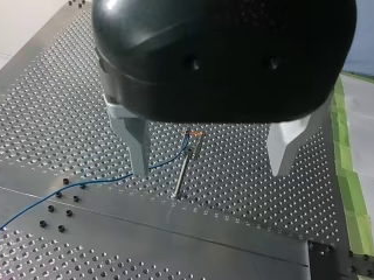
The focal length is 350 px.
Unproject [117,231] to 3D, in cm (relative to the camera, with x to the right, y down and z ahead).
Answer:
(-11.5, 15.2, 58.2)

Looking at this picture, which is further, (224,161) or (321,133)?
(321,133)

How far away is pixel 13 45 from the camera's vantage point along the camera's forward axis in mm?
1842

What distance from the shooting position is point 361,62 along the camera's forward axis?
1157mm

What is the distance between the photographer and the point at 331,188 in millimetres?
749

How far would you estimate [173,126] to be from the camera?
788 mm

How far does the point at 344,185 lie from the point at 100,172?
0.508m

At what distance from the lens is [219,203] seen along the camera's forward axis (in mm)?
664

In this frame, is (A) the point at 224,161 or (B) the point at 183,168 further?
(A) the point at 224,161

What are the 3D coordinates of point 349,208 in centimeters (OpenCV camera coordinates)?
(32.7, 13.9, 72.0)

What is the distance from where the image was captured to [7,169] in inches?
24.57

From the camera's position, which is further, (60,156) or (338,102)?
(338,102)

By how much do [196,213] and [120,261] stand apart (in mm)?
164

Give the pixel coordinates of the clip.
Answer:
(195, 134)

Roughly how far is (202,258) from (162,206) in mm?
116

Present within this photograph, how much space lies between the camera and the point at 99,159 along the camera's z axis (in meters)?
0.682

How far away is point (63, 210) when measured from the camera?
0.588 metres

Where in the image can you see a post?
[183,172]

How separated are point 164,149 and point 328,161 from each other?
14.73 inches
